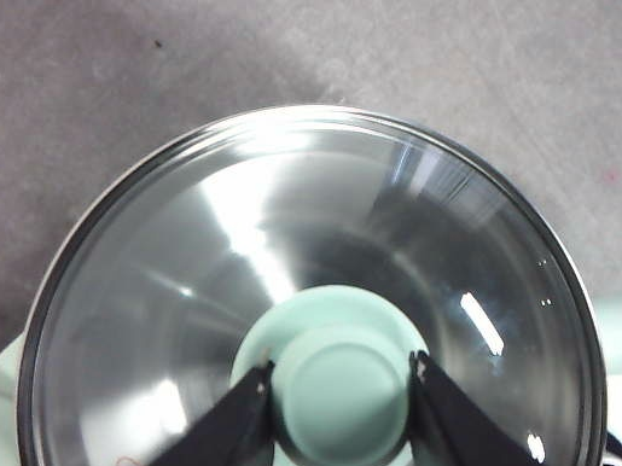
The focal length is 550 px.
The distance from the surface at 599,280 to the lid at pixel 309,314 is 0.25 meters.
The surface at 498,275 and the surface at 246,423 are 0.10 meters apart.
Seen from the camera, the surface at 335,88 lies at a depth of 0.32 meters.
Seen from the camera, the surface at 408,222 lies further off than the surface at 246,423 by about 0.08 meters.
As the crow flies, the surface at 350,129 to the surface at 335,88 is 0.17 meters.
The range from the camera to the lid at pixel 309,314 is 0.12 meters.
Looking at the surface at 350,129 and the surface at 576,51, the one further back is the surface at 576,51.
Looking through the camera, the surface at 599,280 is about 0.31 meters away.
